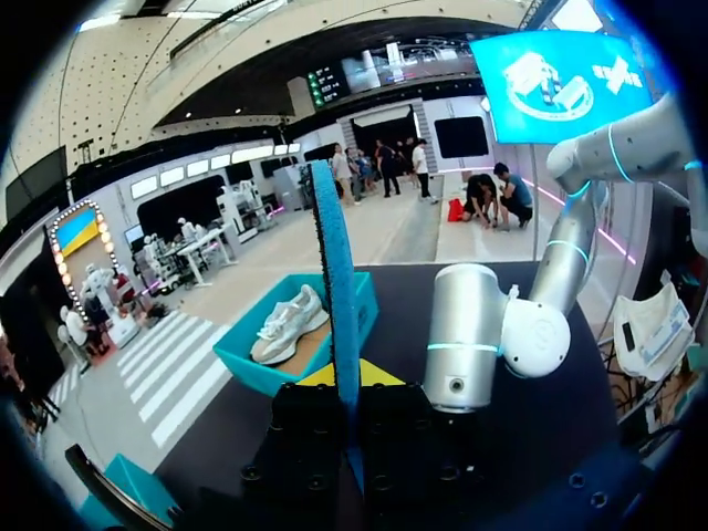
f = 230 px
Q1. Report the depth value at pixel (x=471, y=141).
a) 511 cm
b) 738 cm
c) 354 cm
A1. a) 511 cm

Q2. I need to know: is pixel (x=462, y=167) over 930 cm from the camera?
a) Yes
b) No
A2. b) No

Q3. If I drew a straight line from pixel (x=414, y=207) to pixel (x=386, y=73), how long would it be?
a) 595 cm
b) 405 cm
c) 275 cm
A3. b) 405 cm

